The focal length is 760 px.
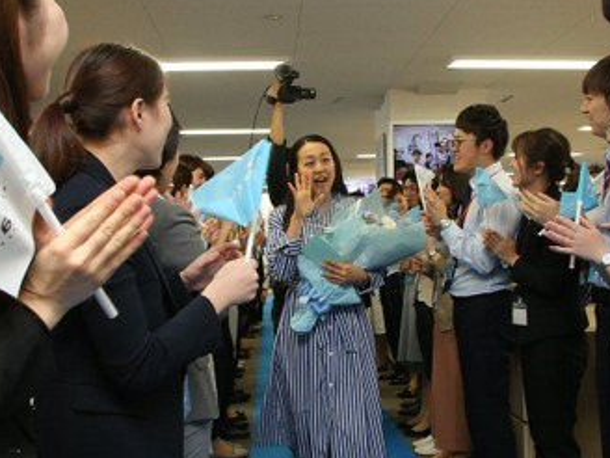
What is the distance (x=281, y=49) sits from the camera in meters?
6.69

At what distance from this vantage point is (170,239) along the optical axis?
171 cm

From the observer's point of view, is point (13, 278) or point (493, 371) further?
point (493, 371)

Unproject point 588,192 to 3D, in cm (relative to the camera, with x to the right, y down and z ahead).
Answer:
(81, -10, 215)

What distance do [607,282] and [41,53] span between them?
1898 millimetres

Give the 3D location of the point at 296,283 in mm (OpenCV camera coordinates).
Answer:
(-31, 214, 2937)

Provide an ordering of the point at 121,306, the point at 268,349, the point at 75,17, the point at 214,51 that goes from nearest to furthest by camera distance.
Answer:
the point at 121,306
the point at 75,17
the point at 214,51
the point at 268,349

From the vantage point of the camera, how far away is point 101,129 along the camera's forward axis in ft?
5.10

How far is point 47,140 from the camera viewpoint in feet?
4.89

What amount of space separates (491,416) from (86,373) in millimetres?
2078

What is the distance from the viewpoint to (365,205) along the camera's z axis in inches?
116

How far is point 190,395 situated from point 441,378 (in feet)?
6.98

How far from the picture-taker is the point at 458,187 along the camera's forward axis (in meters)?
4.42

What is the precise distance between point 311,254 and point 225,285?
1.31 metres

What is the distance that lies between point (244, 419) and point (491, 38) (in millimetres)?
3752

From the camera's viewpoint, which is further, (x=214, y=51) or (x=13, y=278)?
(x=214, y=51)

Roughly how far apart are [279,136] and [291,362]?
1.00 meters

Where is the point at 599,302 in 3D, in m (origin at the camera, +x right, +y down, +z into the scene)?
(0.95, 0.24, 2.42)

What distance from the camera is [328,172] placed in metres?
3.09

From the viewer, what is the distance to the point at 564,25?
599 centimetres

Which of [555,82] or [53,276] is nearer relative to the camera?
[53,276]

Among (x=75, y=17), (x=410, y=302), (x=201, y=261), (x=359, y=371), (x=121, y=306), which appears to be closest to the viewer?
(x=121, y=306)

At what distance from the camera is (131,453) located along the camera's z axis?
4.48 ft
